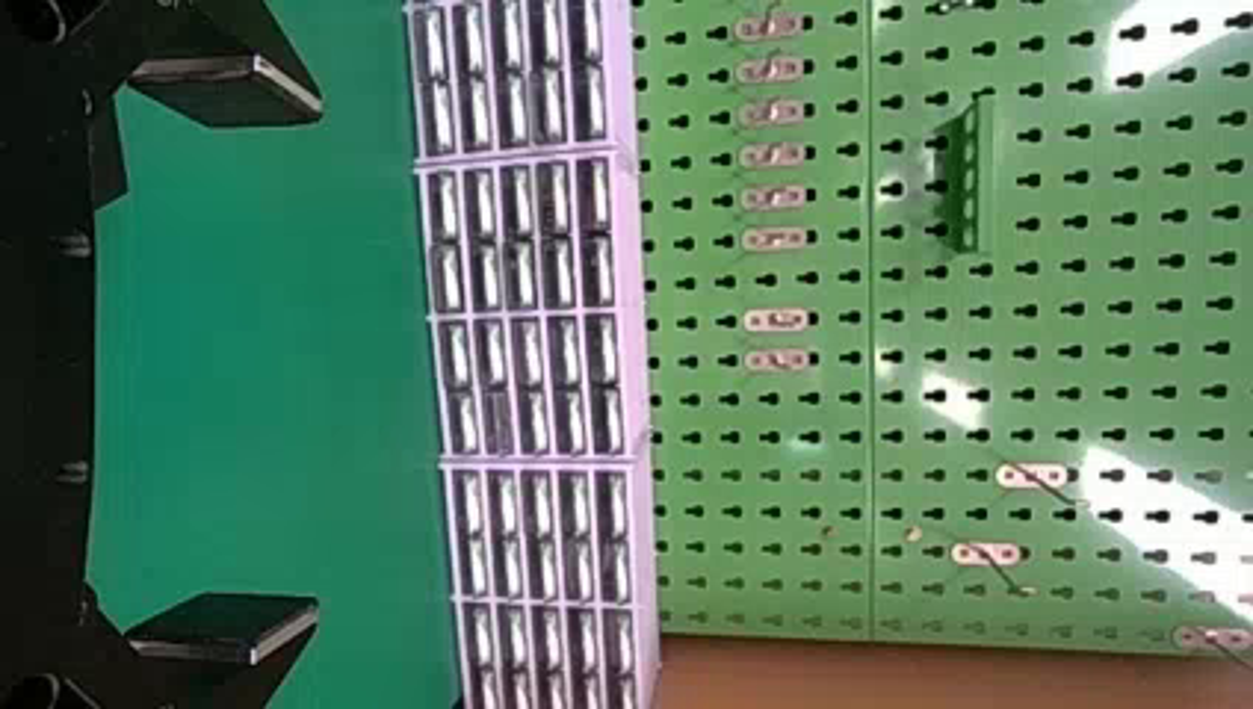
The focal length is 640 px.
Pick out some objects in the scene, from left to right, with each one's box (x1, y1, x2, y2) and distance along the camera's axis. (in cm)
green pegboard: [92, 0, 458, 709], 48.2 cm
purple storage rack: [405, 0, 659, 709], 67.2 cm
green pegboard: [635, 0, 1253, 653], 75.9 cm

